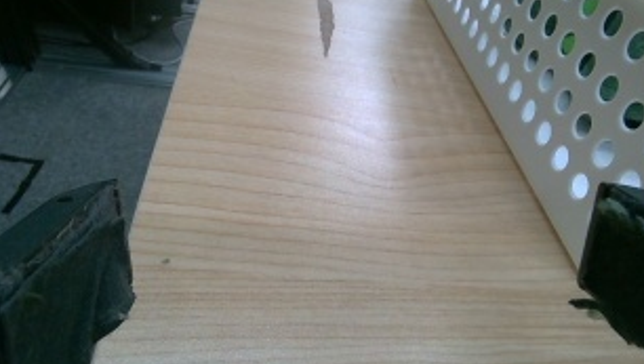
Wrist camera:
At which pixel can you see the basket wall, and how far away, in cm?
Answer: [544, 85], 18.8 centimetres
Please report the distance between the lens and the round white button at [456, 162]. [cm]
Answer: round white button not visible
